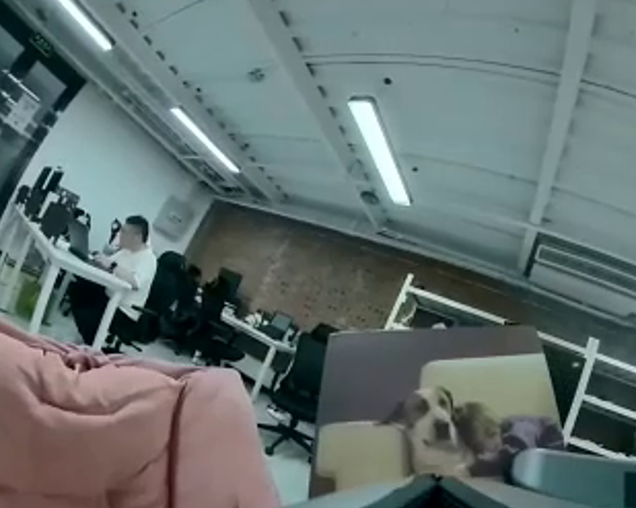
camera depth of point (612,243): 2.13 metres.
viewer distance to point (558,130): 1.59 metres.
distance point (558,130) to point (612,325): 2.60 metres.
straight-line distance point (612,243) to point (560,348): 1.21 metres.
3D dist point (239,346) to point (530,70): 4.43 metres.
